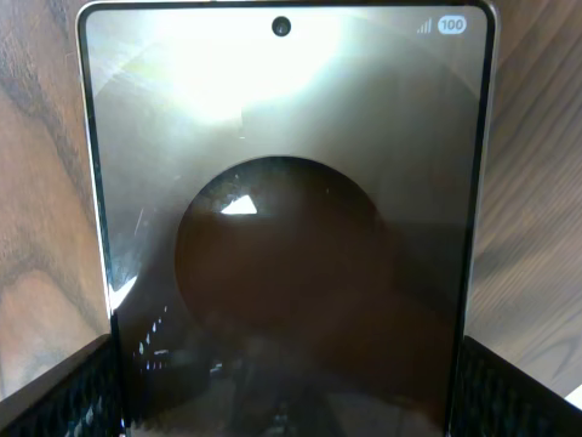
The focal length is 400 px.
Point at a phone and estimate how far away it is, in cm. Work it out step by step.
Location: (285, 119)
Endpoints: (97, 220), (474, 218)
Apparent size = √((474 − 97)² + (220 − 218)²) = 377 px
True size ≈ 8.1 cm
Depth = focal length × true size / apparent size = 400 × 8.1 / 377 = 8.6 cm
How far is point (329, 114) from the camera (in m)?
0.080
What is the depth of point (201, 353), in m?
0.089
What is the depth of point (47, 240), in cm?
20.9
